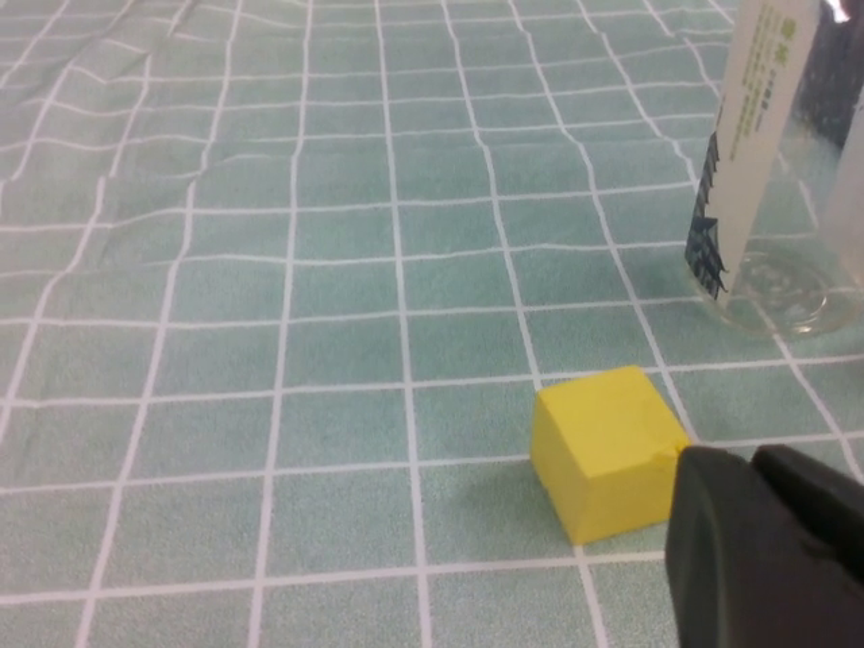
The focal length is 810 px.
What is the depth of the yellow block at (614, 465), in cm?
24.7
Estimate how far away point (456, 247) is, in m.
0.36
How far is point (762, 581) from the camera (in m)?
0.07
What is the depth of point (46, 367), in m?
0.31
